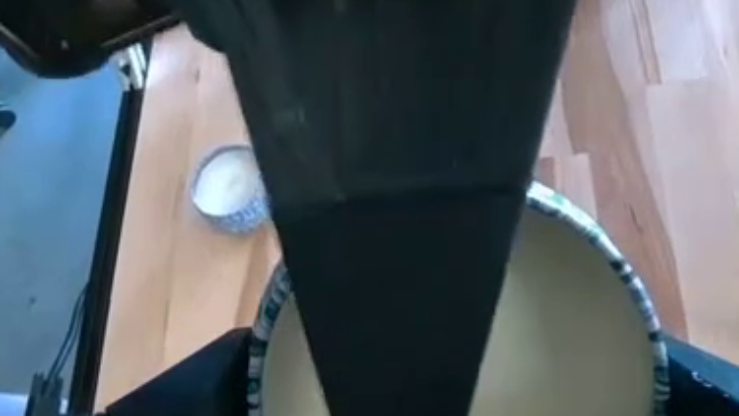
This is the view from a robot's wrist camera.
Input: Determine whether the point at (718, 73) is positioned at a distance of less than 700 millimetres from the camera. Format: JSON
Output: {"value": true}
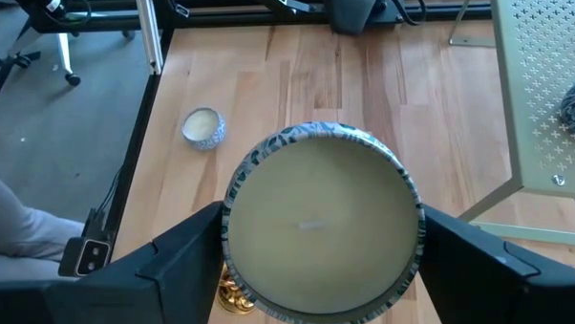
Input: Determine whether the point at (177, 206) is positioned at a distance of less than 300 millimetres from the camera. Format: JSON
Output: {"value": false}
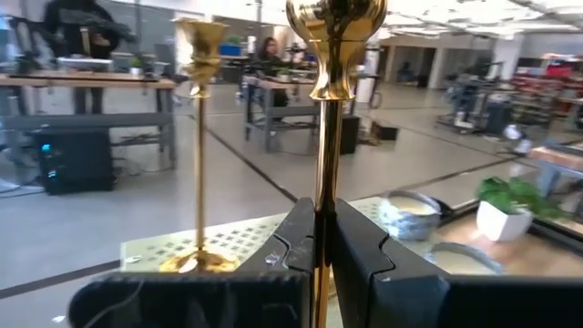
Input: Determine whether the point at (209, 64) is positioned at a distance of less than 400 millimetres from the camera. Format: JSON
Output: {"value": true}
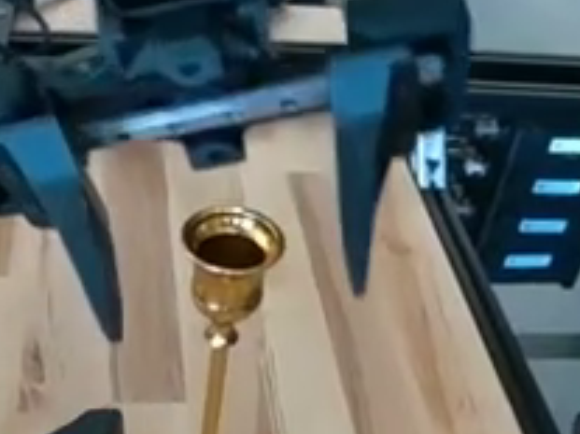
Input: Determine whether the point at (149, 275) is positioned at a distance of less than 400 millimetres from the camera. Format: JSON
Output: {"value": false}
